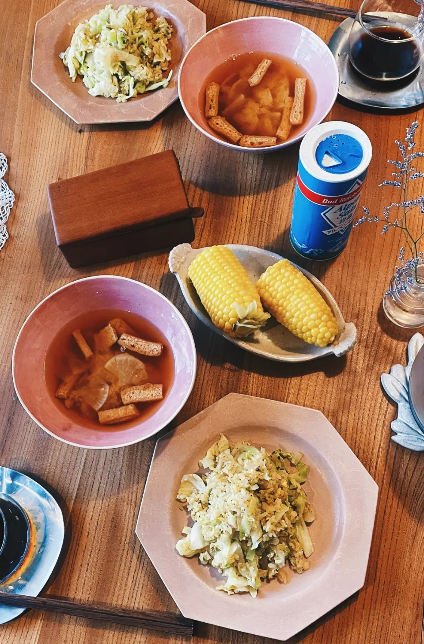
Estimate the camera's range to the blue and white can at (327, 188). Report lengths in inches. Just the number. 27.9
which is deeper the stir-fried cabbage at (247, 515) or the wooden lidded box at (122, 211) wooden lidded box
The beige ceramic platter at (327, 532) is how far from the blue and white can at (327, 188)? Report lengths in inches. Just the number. 12.6
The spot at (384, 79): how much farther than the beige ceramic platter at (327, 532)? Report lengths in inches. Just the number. 5.9
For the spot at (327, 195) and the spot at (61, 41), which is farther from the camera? spot at (61, 41)
